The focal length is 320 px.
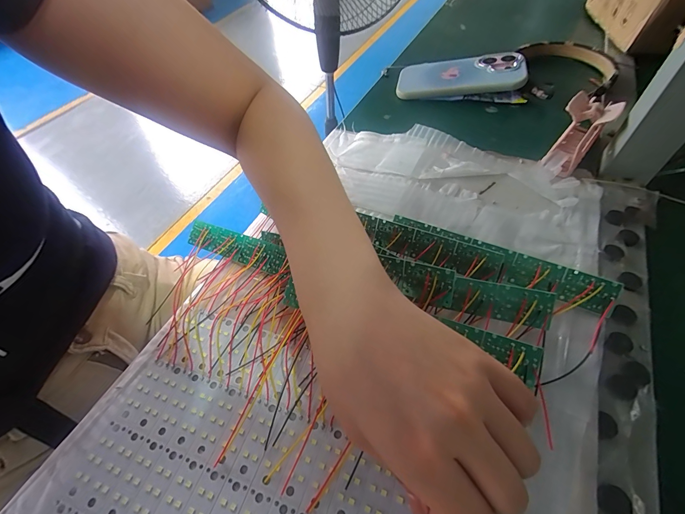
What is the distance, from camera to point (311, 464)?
0.194 metres

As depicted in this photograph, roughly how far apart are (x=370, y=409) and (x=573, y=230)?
25.9 centimetres

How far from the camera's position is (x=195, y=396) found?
8.89 inches

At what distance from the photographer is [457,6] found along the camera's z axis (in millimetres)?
719

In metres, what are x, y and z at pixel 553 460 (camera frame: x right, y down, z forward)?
(0.122, 0.117, 0.182)

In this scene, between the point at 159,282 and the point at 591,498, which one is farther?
the point at 159,282

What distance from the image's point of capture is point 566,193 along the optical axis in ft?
0.998

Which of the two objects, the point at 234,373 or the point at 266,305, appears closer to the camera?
the point at 234,373

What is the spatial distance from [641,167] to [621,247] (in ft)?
0.327

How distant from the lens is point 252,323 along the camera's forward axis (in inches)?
10.12

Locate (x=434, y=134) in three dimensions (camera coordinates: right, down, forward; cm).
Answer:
(10.7, -14.2, 37.2)

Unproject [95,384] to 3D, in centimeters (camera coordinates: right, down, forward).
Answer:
(-25.9, 13.4, 33.1)

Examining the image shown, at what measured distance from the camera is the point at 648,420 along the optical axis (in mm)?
192

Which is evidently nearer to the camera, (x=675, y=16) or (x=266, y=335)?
(x=266, y=335)

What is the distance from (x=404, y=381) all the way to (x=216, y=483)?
143mm

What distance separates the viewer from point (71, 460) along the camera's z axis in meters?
0.207

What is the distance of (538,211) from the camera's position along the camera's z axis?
302 millimetres

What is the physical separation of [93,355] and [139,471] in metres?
0.188

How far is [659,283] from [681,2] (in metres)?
0.390

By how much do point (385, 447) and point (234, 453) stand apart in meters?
0.117

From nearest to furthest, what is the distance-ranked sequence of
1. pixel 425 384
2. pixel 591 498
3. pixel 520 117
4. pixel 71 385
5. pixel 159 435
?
pixel 425 384
pixel 591 498
pixel 159 435
pixel 71 385
pixel 520 117

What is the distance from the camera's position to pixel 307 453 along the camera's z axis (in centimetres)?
19.8

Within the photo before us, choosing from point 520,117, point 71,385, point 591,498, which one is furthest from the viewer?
point 520,117
